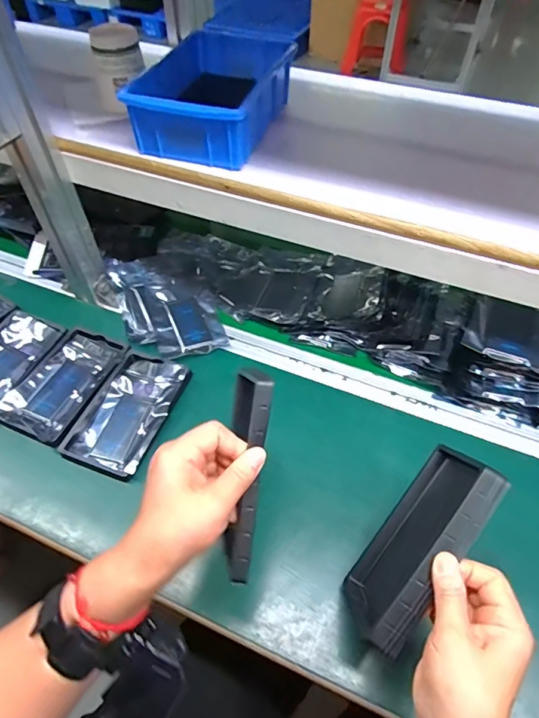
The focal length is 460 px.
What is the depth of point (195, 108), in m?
0.495
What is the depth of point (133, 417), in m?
0.542
